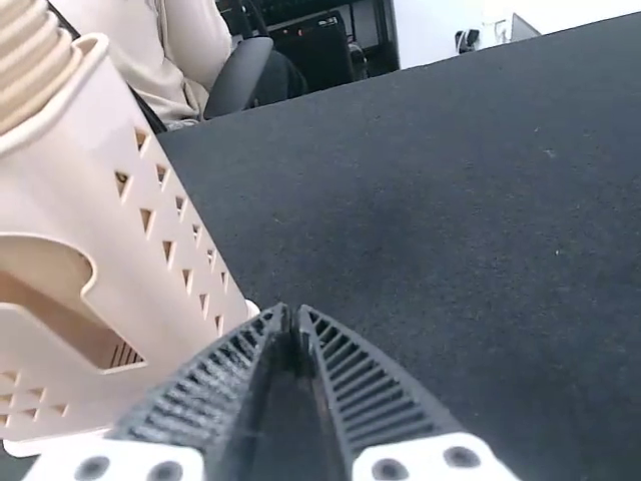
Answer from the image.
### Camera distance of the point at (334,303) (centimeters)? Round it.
25

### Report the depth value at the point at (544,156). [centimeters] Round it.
27

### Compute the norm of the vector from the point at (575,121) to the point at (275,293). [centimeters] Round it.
21

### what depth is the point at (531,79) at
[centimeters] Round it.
32

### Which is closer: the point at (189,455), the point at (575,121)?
point at (189,455)

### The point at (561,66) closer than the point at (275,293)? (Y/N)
N

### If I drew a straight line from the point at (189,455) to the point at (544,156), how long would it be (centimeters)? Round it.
27

